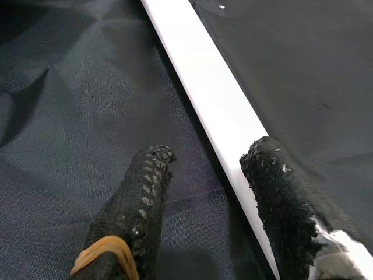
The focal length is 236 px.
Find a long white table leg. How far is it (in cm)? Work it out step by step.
Position in the image: (204, 99)
Edges: (209, 140), (257, 117)
Span in pixels = sqrt((257 - 209)**2 + (140 - 117)**2) = 53 px
Actual span ~ 3.0 cm
Distance = focal length * actual span / span in pixels = 236 * 3.0 / 53 = 13.4 cm
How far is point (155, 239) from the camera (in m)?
0.070
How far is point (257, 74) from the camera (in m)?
0.161
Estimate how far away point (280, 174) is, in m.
0.070
